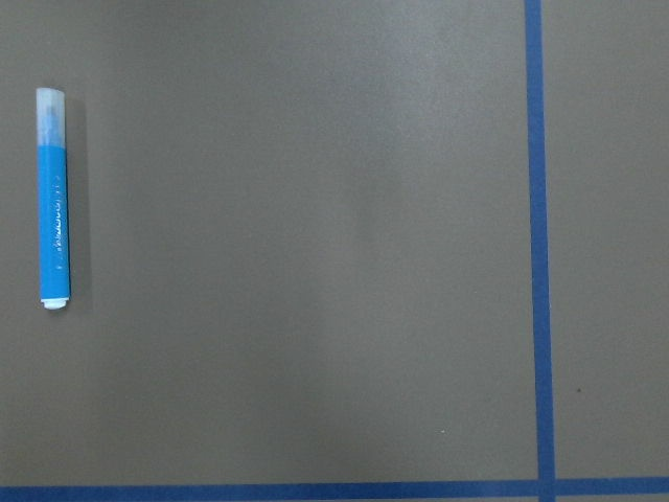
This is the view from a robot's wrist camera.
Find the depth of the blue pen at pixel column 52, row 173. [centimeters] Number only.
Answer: 29.2
